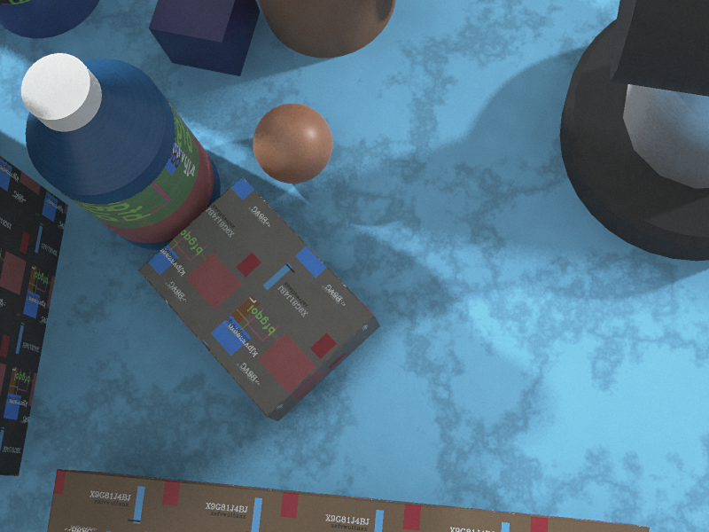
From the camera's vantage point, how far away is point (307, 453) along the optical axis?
486mm

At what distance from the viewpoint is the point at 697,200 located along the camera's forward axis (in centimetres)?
45.8

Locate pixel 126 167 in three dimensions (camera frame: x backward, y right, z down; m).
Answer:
(-0.421, -0.102, -0.044)

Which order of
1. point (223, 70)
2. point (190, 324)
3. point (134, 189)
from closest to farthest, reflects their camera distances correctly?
point (134, 189), point (190, 324), point (223, 70)

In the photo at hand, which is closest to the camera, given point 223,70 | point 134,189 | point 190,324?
point 134,189

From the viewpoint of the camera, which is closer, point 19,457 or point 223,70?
point 19,457

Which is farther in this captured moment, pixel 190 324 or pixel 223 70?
pixel 223 70

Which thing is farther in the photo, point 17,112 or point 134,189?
point 17,112

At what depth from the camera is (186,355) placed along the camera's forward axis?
0.506 metres

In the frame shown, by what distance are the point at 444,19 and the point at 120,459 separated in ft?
0.989

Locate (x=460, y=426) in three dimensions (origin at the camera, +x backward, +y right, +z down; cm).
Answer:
(-48.0, 5.4, 8.2)

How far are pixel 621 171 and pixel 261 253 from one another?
18.5 cm

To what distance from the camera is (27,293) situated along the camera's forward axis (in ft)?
1.618

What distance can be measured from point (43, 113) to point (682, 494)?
34.5 cm

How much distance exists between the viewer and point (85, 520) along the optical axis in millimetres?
436

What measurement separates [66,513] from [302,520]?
111mm

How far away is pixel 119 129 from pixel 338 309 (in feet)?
0.453

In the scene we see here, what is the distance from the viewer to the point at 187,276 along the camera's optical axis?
0.484m

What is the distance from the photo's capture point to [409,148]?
0.519 metres

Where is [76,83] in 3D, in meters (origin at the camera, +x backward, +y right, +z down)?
(-0.391, -0.116, -0.076)

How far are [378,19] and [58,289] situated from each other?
233 mm

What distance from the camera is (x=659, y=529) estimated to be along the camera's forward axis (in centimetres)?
45.8

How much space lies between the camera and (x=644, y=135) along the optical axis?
1.461 ft
